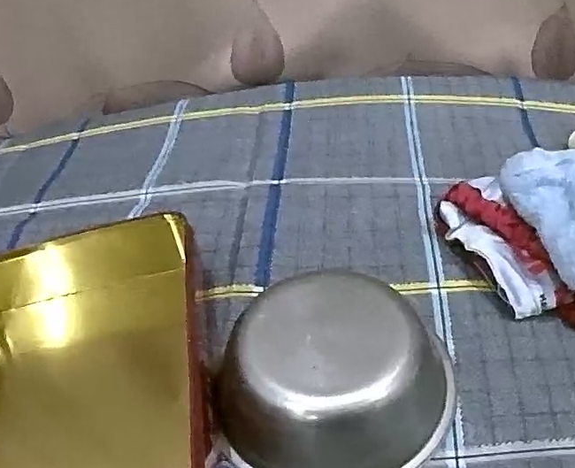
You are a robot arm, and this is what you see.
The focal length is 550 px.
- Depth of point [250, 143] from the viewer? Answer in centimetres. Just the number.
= 44.9
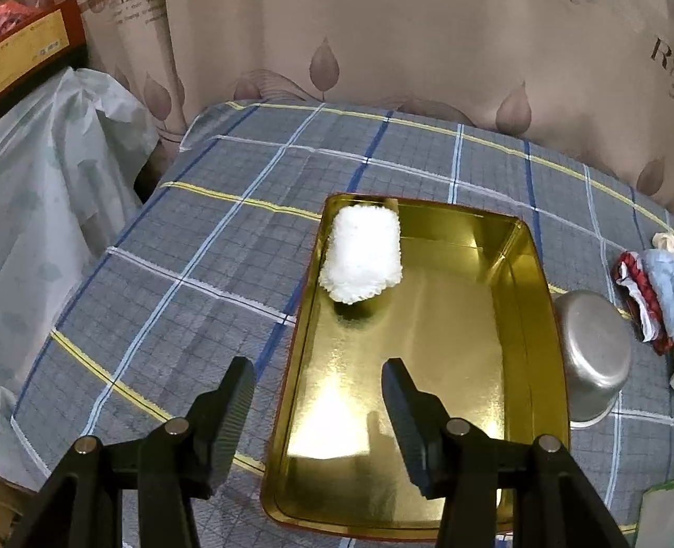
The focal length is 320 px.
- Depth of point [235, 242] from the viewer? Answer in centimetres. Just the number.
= 28.4
